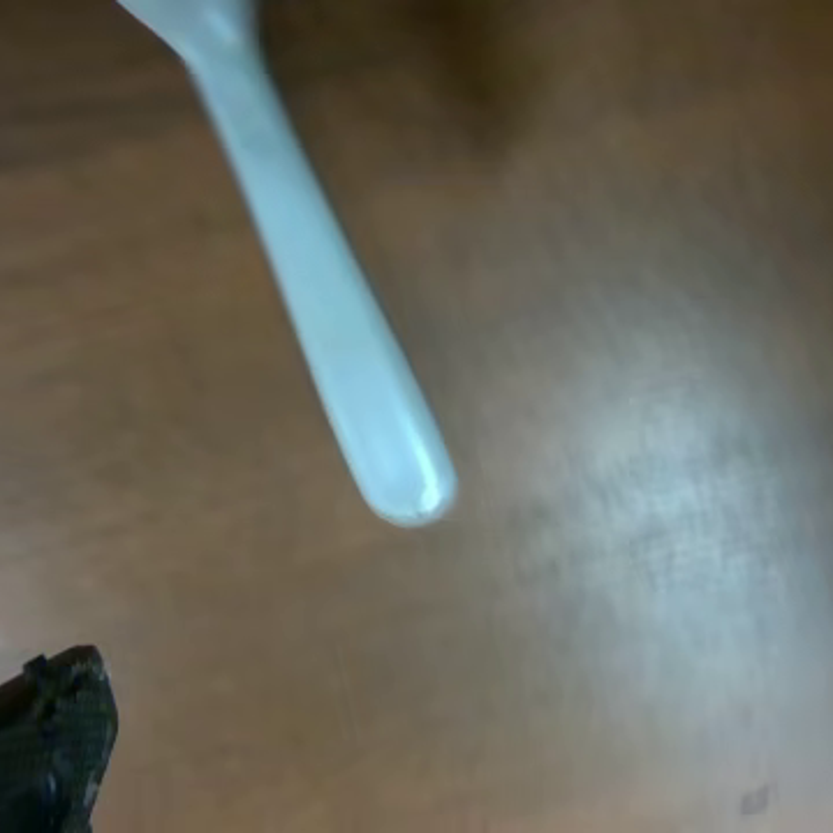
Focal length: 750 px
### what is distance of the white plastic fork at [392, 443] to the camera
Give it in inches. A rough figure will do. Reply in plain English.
Close to 6 inches.

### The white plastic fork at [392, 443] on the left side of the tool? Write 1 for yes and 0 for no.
1

